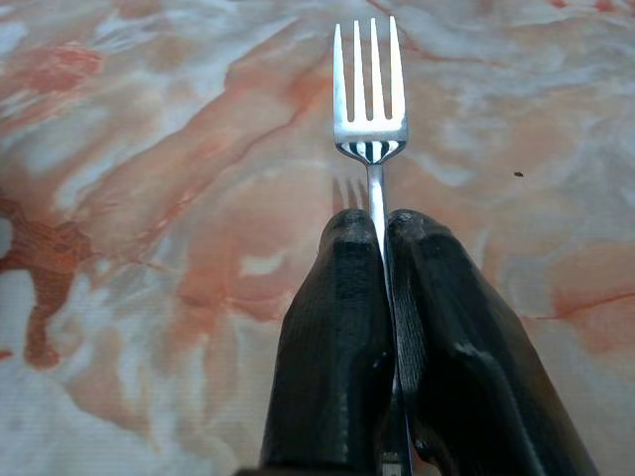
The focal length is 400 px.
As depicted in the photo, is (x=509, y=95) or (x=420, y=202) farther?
(x=509, y=95)

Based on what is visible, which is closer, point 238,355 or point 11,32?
point 238,355

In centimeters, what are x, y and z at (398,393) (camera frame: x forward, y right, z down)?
(7.4, 1.5, 3.0)

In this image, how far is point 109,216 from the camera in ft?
0.518

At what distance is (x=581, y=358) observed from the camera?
0.390 ft

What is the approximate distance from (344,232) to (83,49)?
24.5cm

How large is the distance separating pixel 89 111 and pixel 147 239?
0.321 ft

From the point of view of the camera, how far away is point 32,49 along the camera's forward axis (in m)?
0.245

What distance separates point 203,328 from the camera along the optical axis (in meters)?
0.129

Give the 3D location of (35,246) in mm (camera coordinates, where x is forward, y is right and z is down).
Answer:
(145, -104, 5)

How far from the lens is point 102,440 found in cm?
11.0

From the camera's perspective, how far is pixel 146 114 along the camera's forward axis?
198 millimetres

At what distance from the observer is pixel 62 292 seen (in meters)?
0.136

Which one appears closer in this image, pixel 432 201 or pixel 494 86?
pixel 432 201

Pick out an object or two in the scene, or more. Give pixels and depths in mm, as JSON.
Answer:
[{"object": "fork", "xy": [371, 130], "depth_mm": 132}]

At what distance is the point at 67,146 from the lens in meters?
0.186

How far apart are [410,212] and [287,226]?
70mm

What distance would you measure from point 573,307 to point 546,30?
0.174 m
